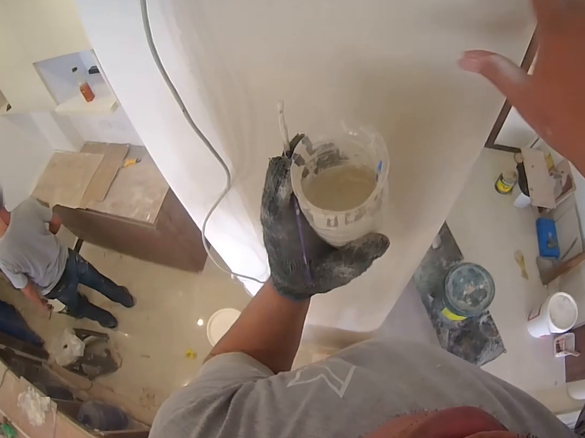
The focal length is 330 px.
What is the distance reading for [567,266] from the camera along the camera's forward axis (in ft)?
5.887

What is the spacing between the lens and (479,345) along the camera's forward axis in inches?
62.43

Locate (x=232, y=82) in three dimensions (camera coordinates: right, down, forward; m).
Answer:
(-0.072, -0.151, 0.347)

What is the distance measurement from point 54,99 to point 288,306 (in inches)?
69.84

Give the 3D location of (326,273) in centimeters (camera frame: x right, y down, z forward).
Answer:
(3.1, 5.1, 30.5)

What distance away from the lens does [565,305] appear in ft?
5.182

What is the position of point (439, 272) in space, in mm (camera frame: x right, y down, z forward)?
(866, 335, 1821)

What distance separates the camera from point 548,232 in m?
2.082

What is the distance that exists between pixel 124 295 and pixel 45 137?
143.4cm

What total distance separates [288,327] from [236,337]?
0.074m

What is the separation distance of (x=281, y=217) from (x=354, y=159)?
3.65 inches

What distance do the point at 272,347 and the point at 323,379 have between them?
12.7 centimetres

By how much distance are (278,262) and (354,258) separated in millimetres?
75

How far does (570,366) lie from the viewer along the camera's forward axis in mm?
1549

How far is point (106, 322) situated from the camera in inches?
93.62

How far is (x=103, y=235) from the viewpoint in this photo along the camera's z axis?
2.258 m

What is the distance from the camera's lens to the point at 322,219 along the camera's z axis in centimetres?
26.2

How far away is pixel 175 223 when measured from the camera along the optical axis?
6.336ft
